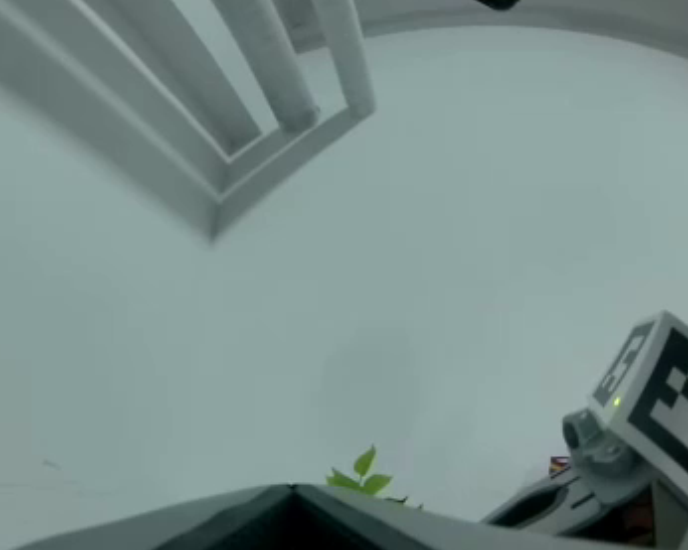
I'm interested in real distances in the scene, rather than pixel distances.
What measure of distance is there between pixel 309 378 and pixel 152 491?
497 millimetres

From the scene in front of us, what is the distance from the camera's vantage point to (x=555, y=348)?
23.30 inches

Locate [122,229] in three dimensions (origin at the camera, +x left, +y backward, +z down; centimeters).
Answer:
(48.9, -57.3, -12.5)

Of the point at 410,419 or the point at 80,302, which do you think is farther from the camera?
the point at 410,419

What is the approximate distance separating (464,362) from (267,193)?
73.2 centimetres

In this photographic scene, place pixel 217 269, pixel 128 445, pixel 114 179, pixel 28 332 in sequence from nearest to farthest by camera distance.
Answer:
pixel 28 332 < pixel 128 445 < pixel 114 179 < pixel 217 269

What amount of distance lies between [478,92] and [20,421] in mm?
1410

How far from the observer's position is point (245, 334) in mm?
755

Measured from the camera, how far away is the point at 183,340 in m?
0.731

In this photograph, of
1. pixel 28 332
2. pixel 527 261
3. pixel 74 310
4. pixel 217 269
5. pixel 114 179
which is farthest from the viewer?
pixel 217 269

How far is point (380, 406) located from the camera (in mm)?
620

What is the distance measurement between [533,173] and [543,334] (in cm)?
42.9

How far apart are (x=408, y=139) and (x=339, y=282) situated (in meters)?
0.485

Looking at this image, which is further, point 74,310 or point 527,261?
point 527,261

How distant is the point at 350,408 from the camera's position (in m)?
0.630

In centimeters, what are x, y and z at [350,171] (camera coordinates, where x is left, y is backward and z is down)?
(-2.4, -88.5, -30.1)

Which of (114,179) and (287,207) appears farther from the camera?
(287,207)

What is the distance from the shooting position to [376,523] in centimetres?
6.6

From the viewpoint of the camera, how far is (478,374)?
0.607 m

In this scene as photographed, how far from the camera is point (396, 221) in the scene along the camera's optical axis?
0.790 metres

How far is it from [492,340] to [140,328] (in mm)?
797

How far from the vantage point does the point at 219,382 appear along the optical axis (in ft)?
2.354

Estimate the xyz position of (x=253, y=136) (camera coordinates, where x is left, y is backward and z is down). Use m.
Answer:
(0.313, -1.053, -0.521)
